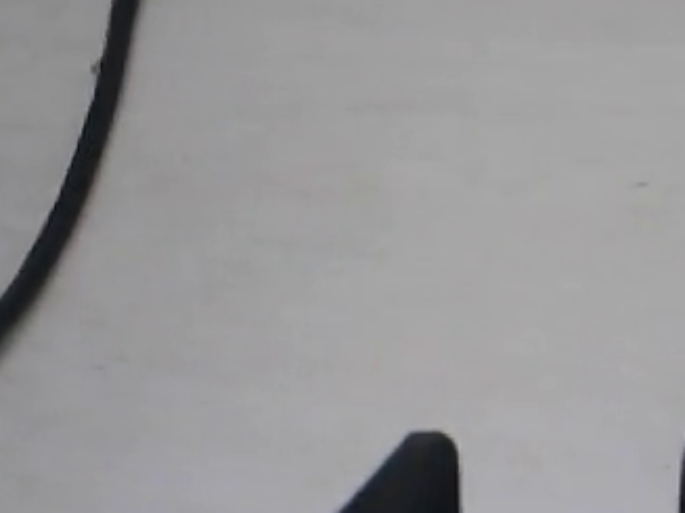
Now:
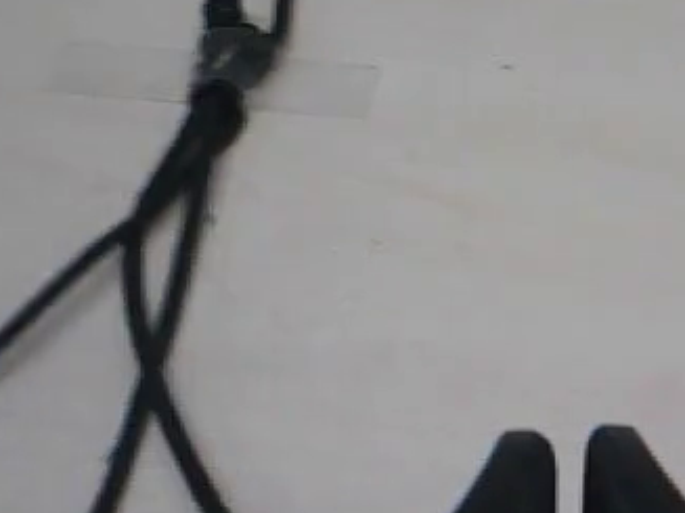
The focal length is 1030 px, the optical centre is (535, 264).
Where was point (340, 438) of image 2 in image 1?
[358, 37]
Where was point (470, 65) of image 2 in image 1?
out of view
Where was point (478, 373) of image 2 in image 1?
out of view
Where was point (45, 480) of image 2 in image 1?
[49, 94]
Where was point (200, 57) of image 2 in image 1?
out of view
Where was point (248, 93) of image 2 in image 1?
out of view
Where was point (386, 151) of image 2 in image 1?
out of view
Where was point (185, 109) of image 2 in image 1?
out of view
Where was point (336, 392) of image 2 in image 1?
out of view
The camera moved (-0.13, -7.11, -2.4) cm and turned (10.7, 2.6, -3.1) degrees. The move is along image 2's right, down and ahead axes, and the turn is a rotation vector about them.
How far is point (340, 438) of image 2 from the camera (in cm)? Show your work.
In image 1: (358, 37)
Lens distortion: small
Without the rotation = (358, 37) rotated by (-10.7, -2.6, 3.1) degrees = (321, 222)
Parallax in y = 222 - 438 = -216 px
Pixels from centre = 222 - 264 = -42 px
Depth = (focal length · move down - pixels from centre · move ahead) / parallax = (1030 · (-7.11) - (-42) · (-2.4)) / (-216) = (-7323.3 - 100.8) / (-216) = -7424.1 / (-216) = 34.4 cm
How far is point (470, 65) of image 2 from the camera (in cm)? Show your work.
In image 1: out of view, so can't triangulate
Depth by eye ≈ 44.8 cm
